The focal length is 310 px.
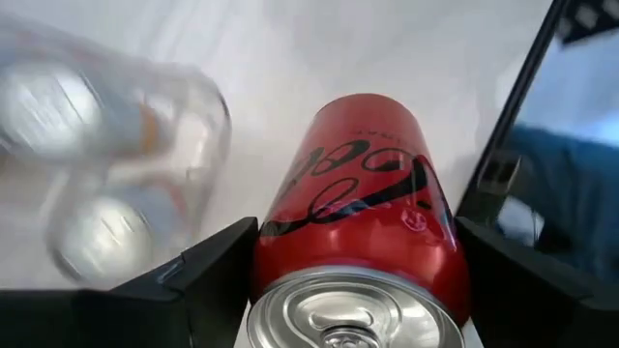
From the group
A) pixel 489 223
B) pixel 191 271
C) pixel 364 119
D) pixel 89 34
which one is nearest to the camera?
pixel 191 271

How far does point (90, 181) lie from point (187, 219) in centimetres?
9.2

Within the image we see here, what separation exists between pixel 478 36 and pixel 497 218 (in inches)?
9.16

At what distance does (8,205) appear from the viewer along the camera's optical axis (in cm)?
26.9

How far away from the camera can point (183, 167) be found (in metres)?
0.307

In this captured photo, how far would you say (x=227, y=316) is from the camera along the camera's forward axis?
0.081 m

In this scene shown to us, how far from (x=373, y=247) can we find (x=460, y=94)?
0.385 metres

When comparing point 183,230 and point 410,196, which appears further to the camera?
point 183,230

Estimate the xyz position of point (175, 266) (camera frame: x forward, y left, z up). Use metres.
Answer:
(0.069, 0.030, -0.020)

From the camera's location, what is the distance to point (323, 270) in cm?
7.1

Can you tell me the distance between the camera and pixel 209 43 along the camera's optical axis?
1.004ft

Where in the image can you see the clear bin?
[107, 164]

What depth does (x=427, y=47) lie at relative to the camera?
0.375 metres

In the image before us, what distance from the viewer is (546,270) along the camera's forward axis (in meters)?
0.066

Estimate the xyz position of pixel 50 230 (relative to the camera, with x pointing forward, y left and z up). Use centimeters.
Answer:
(27.9, 23.6, -4.8)

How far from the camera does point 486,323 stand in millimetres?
80

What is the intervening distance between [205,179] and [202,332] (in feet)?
0.859

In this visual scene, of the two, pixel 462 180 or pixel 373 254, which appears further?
pixel 462 180
